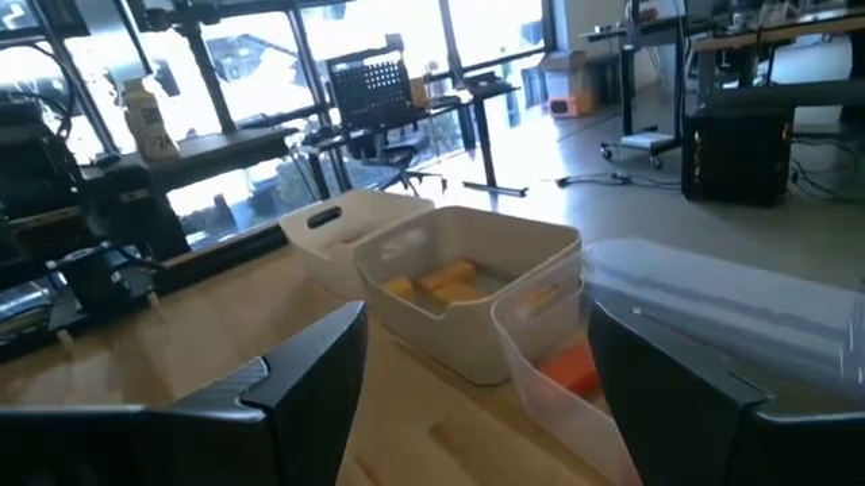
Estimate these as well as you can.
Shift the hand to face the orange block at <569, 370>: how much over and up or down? Right by 79 mm and down by 135 mm
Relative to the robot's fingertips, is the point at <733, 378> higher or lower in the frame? Lower
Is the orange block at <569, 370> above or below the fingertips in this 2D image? Below
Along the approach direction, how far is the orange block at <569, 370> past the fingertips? About 160 mm
